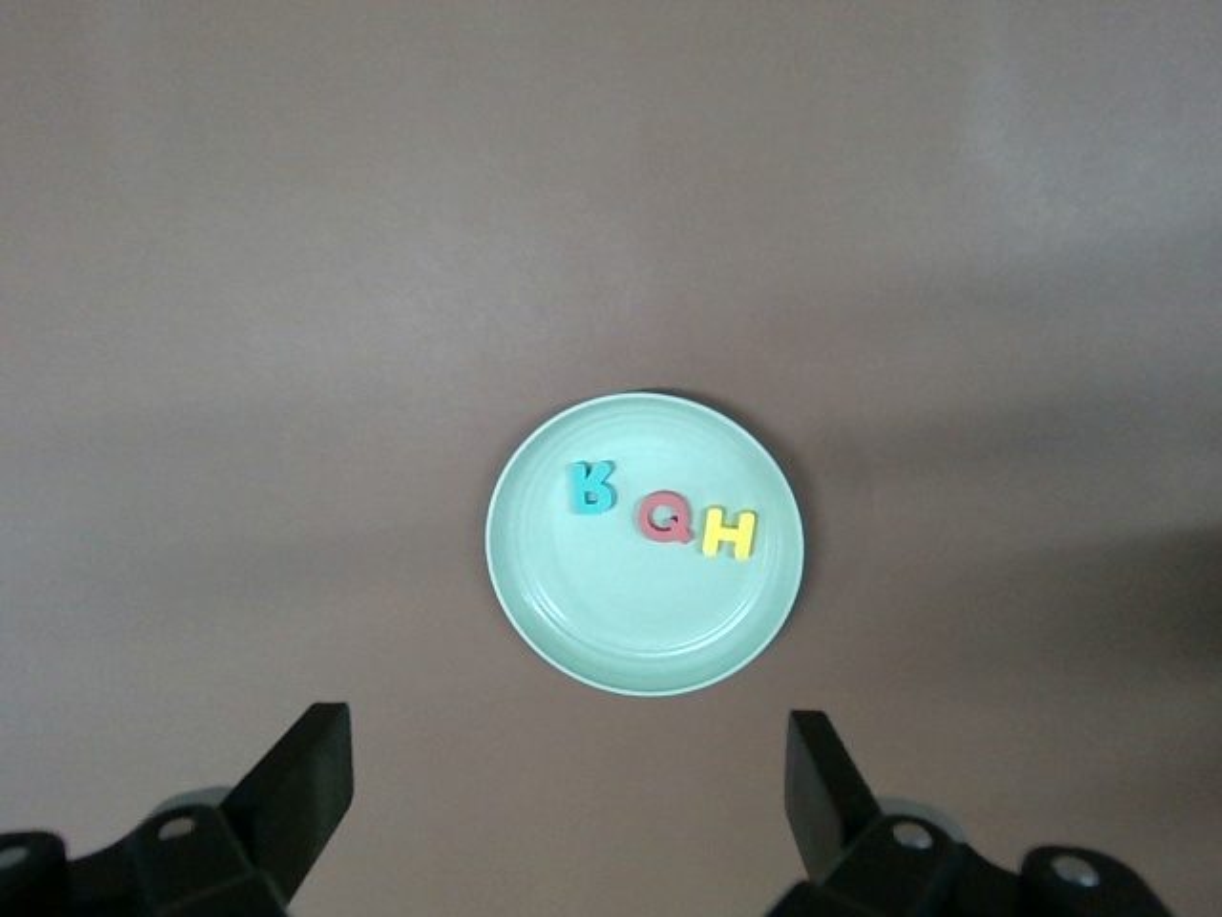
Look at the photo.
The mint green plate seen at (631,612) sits 49.6 centimetres from the camera.
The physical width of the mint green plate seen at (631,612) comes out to 20.1 centimetres.
